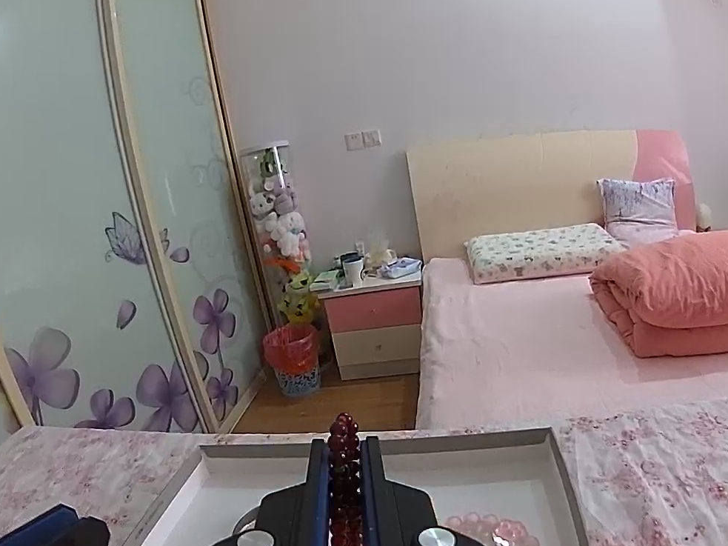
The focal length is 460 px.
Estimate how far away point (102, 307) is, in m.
1.311
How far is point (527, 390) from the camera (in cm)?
101.7
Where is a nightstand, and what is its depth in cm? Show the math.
Location: (372, 319)
Endpoints: (369, 276), (379, 376)
Size in the image = sqrt((379 - 369)**2 + (376 - 276)**2) = 100 px
Real size ~ 47.0 cm
Depth = focal length * real size / size in the image = 460 * 47.0 / 100 = 216.2 cm
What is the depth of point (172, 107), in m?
1.700
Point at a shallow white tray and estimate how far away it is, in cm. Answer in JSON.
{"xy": [508, 479], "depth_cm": 34.2}
